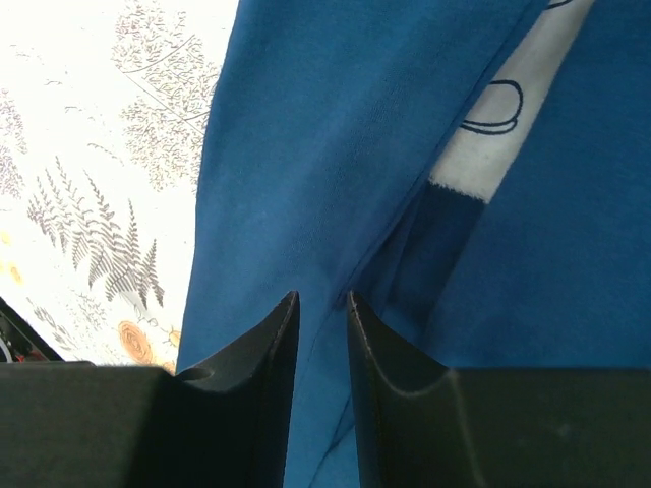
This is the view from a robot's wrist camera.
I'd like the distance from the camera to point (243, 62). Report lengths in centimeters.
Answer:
14.3
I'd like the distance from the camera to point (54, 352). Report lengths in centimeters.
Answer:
39.0
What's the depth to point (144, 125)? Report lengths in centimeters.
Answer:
19.9
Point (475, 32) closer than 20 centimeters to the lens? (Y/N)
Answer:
Y.
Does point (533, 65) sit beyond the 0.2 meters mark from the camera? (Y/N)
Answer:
N.
